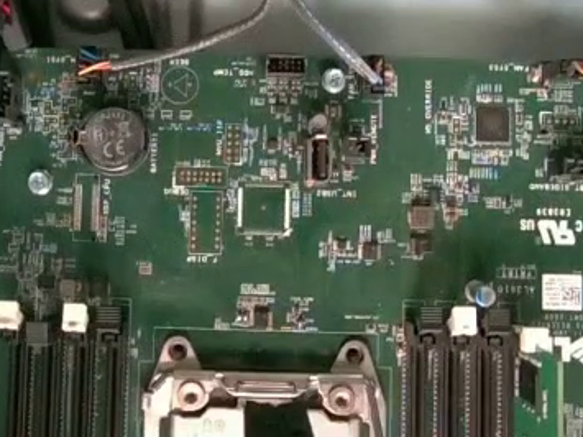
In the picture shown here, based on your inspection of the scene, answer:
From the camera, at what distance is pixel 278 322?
211mm

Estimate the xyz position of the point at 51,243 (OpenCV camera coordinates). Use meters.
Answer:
(-0.078, 0.008, 0.206)

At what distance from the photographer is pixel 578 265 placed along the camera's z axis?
8.59 inches

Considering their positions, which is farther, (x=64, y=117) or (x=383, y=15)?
(x=383, y=15)

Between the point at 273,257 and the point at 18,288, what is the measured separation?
8.3 centimetres

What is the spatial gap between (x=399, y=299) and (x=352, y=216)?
31mm

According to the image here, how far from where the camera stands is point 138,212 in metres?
0.21

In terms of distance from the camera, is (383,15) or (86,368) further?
(383,15)

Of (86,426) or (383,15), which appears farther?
(383,15)

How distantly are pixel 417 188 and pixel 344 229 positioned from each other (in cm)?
2.7

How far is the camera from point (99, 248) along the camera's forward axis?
0.21 m

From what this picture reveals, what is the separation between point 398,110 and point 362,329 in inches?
2.81

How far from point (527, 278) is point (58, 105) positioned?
162 mm

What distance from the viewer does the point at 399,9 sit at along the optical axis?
0.748 feet

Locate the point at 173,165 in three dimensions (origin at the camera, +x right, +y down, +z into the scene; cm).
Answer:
(-3.9, -1.7, 20.8)

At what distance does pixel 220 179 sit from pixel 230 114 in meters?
0.02

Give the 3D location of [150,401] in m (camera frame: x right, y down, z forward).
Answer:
(-0.044, 0.057, 0.205)

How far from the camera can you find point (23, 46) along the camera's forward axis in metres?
0.20

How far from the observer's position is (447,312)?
20.0cm

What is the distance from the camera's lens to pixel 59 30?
8.73 inches

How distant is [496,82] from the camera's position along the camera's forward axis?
21.6cm
